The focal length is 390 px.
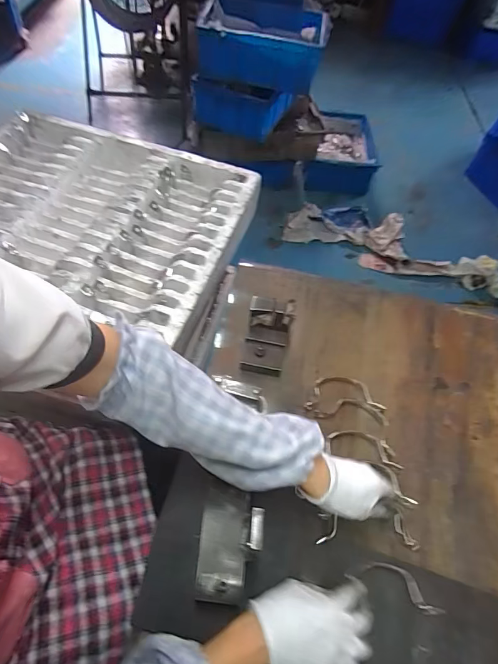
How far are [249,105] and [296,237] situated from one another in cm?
55.2

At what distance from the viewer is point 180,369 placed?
15.55 inches

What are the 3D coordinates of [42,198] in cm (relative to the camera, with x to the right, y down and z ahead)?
(-37.8, -23.6, 72.2)

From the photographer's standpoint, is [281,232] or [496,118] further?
[496,118]

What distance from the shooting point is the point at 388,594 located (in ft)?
1.450

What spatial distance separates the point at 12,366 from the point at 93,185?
59.7cm

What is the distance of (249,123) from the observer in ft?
5.805

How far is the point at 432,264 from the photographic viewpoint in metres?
1.868

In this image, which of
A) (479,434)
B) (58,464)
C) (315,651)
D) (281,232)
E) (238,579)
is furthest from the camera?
(281,232)

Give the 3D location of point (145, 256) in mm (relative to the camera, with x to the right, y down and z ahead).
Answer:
(-187, -127, 701)

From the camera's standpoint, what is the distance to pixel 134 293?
0.652m

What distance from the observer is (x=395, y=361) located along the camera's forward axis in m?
0.651

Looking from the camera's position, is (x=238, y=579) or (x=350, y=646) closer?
(x=350, y=646)

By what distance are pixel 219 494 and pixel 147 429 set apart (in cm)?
12.7

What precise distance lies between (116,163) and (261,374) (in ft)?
1.847

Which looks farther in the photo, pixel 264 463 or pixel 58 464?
pixel 58 464

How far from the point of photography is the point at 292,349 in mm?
626

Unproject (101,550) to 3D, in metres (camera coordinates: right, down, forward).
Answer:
(-0.194, 0.287, 0.463)

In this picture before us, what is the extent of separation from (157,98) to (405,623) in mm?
2512

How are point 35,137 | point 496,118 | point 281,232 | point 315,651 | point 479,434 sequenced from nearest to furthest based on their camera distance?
1. point 315,651
2. point 479,434
3. point 35,137
4. point 281,232
5. point 496,118

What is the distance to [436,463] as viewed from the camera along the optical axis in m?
0.557

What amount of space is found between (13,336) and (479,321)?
732mm

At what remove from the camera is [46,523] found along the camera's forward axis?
45.2 centimetres
